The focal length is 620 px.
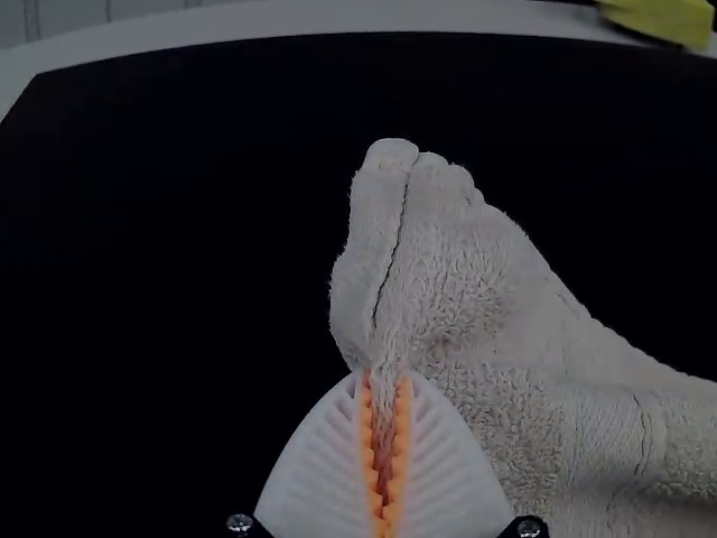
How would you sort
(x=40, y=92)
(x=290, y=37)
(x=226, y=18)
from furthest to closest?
(x=226, y=18) → (x=290, y=37) → (x=40, y=92)

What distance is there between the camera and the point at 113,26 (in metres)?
0.718

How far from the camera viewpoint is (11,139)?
0.419 metres

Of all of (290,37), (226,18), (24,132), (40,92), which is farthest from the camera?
(226,18)

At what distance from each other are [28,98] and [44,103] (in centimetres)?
4.0

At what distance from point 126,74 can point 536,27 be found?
53.0cm

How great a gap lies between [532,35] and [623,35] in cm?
23.3

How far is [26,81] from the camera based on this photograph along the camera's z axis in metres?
0.562

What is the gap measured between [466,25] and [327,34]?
0.204 meters

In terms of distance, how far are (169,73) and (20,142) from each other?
166 millimetres

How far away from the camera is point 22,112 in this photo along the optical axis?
1.517 feet

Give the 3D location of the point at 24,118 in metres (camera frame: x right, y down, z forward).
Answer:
(-0.338, -0.149, 0.452)

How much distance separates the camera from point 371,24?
68.9 centimetres

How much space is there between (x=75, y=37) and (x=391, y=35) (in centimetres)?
45.3

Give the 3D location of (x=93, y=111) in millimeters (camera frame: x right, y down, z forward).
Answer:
(-255, -145, 454)

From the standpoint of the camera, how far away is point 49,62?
2.003 ft

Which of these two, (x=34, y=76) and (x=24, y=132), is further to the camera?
(x=34, y=76)

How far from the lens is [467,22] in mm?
726

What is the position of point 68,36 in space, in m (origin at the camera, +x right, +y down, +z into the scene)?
(-0.459, -0.347, 0.696)

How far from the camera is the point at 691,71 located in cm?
65.4

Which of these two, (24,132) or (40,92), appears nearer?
(24,132)

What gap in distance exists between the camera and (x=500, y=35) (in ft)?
2.155
